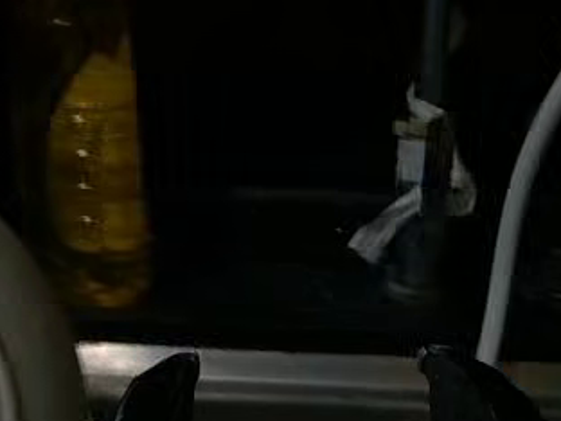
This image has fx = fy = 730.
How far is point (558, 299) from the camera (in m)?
0.428
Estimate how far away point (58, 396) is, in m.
0.195
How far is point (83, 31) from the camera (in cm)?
41.7
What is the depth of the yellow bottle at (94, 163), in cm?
44.5
